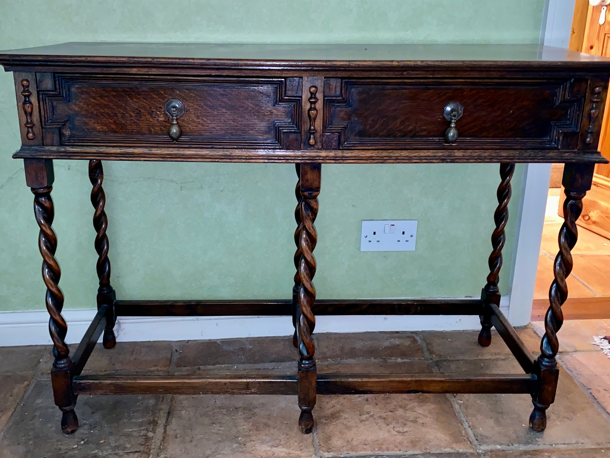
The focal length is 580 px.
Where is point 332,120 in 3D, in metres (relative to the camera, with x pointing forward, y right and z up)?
(1.21, 0.06, 0.23)

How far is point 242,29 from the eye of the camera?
5.34 ft

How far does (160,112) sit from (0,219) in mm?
850

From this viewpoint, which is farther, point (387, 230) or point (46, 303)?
point (387, 230)

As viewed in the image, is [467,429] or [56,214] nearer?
[467,429]

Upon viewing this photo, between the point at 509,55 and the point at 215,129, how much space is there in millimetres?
671

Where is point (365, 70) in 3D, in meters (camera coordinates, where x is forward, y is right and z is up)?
(1.16, 0.12, 0.32)

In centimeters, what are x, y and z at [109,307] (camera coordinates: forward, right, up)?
(177, -60, -24)

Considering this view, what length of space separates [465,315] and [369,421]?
585mm

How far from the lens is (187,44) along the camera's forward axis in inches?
62.7

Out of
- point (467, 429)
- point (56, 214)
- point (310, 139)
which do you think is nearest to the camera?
point (310, 139)

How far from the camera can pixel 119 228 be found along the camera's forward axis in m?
1.79

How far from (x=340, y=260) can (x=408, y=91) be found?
2.60 feet

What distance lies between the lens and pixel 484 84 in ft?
3.94

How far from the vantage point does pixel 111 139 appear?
48.4 inches

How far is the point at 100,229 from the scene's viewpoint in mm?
1708

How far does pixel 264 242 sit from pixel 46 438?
0.80 meters

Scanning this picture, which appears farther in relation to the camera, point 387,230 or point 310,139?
point 387,230

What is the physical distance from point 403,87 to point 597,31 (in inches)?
85.3

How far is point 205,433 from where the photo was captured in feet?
4.85

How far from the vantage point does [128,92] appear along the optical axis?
1196 mm

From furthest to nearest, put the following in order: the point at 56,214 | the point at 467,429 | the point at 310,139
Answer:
the point at 56,214 → the point at 467,429 → the point at 310,139

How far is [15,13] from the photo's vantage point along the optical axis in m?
1.58
